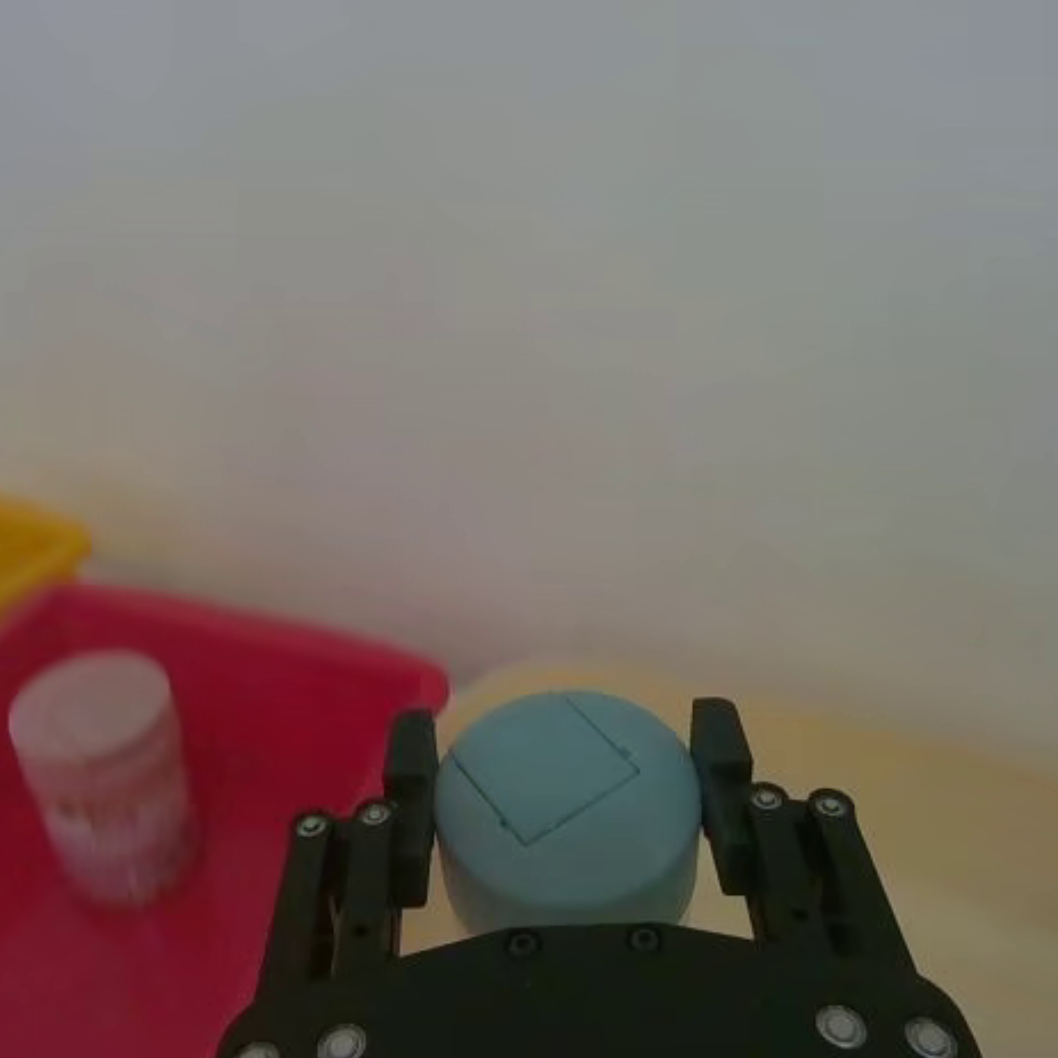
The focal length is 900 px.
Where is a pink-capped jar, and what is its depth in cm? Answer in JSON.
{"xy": [97, 725], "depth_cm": 28.3}
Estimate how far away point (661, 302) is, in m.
0.314
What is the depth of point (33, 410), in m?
0.463
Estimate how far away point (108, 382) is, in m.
0.433
